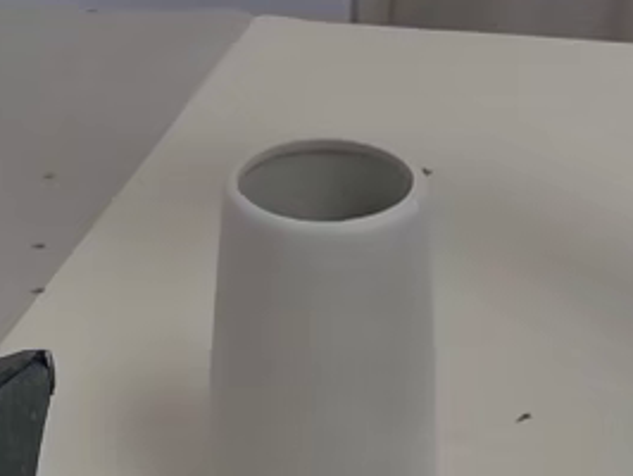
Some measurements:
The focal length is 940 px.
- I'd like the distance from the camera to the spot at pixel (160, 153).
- Around 57.3 cm
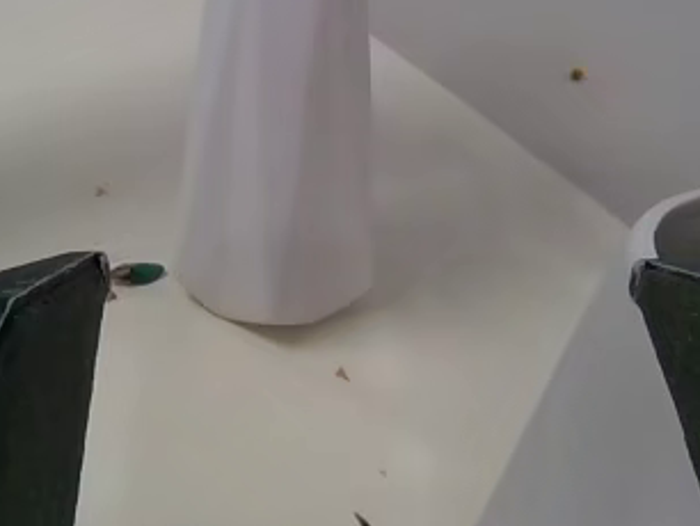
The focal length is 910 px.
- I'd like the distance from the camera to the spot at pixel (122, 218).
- Around 39.5 cm
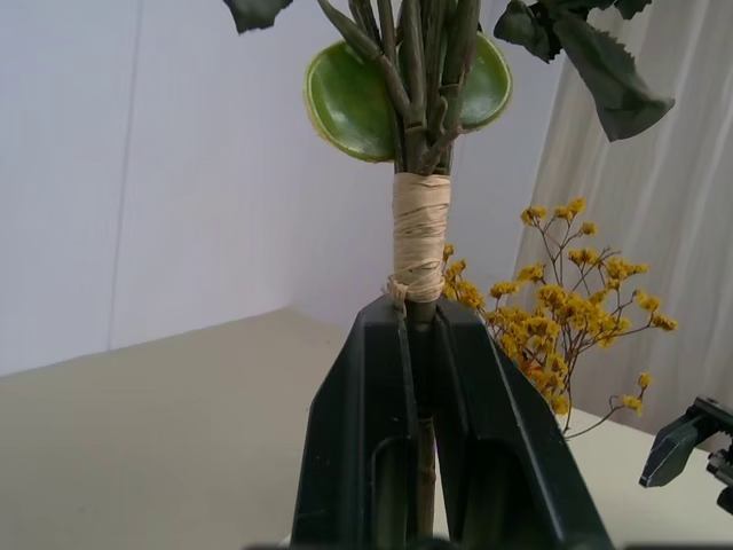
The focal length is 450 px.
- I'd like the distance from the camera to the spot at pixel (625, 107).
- Around 9.4 cm
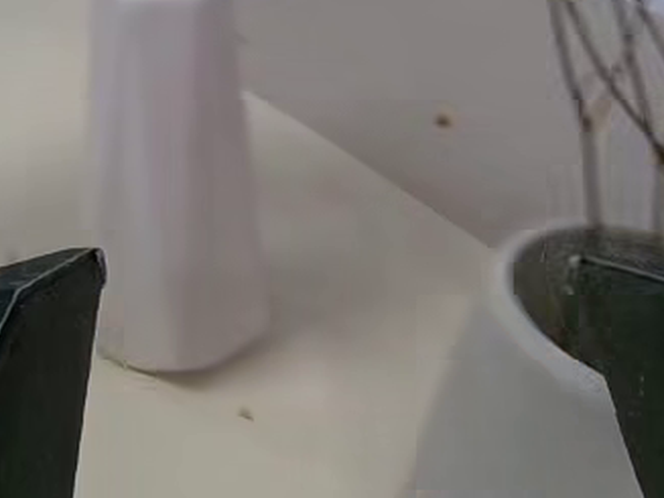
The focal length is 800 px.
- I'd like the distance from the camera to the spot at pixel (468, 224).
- Around 44.9 cm
